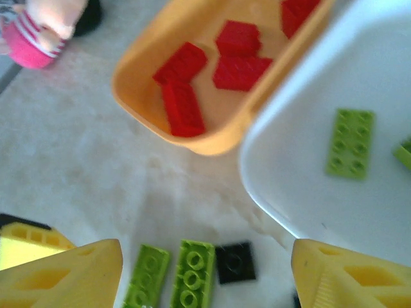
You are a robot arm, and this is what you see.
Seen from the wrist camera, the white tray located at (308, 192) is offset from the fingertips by 0.094 metres to the right.
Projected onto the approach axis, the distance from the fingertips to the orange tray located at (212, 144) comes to 0.144 metres.
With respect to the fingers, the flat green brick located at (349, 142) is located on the right.
